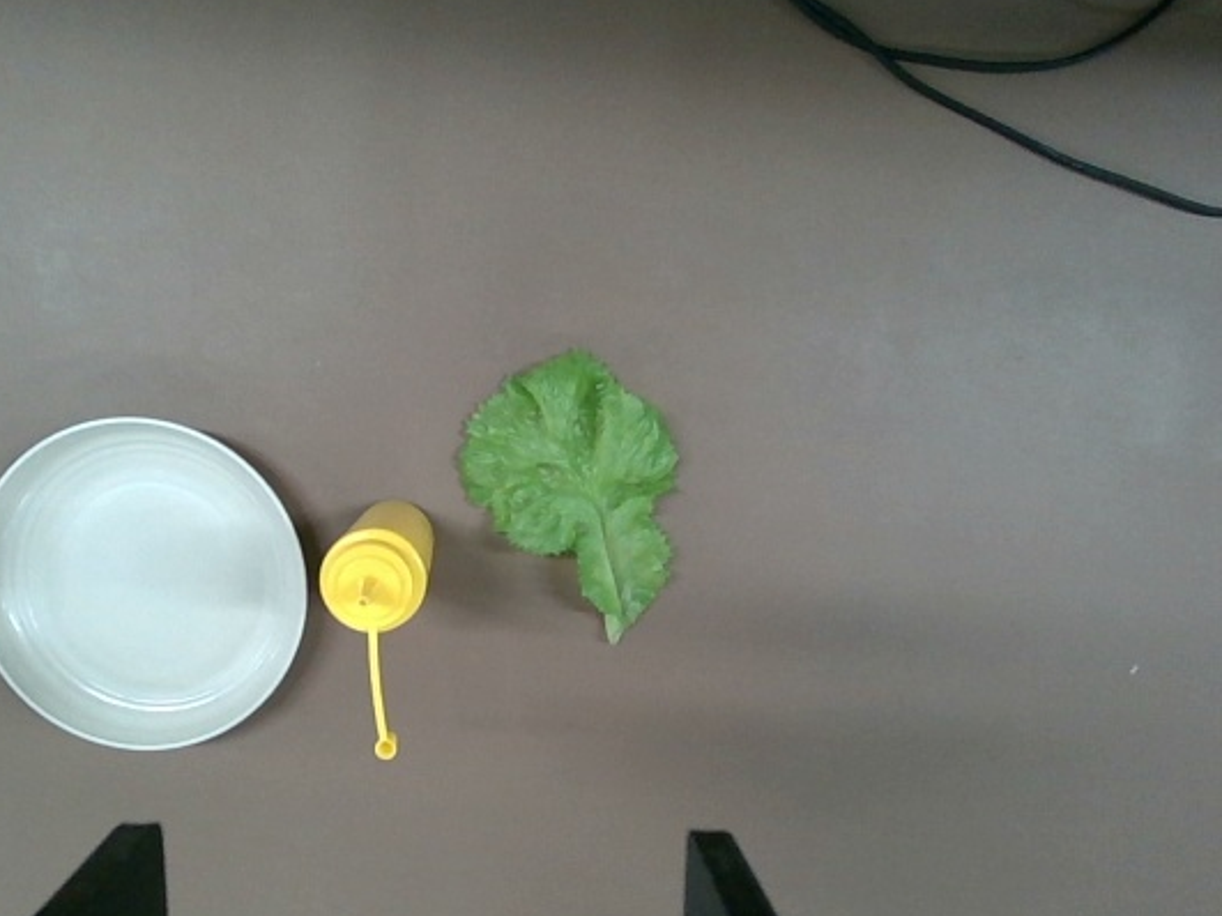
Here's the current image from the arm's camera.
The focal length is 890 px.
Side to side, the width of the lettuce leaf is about 14.1 cm.
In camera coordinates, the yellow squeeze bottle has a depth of 38.6 cm.
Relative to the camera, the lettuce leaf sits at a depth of 51.6 cm.
